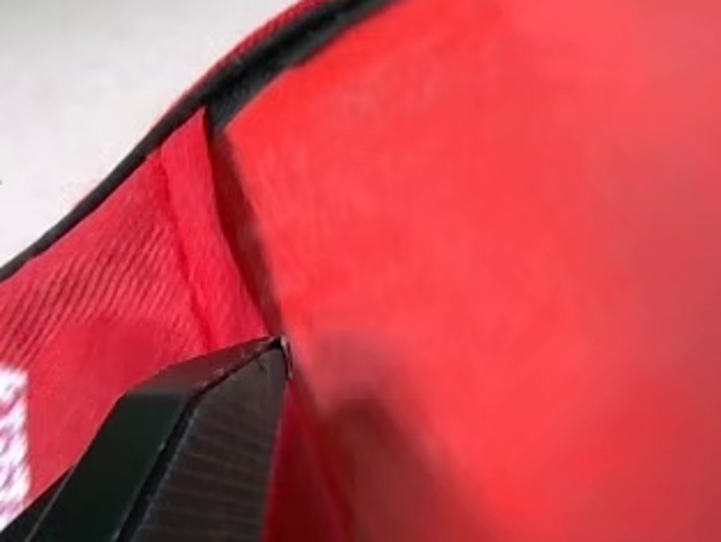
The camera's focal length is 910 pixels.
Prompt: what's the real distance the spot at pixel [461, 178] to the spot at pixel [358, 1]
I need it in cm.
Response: Just about 4 cm.

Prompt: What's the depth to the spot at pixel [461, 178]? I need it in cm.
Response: Somewhere near 12 cm.

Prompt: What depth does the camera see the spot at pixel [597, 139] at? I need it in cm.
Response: Looks like 12 cm.

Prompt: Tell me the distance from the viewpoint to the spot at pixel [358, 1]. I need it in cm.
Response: It's roughly 14 cm from the lens.

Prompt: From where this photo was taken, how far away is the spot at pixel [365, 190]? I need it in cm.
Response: About 12 cm.

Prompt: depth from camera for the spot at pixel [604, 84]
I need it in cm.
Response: Roughly 12 cm from the viewpoint.

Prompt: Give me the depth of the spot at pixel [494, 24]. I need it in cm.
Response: Around 13 cm.

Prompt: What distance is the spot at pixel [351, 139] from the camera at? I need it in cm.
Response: About 13 cm from the camera.

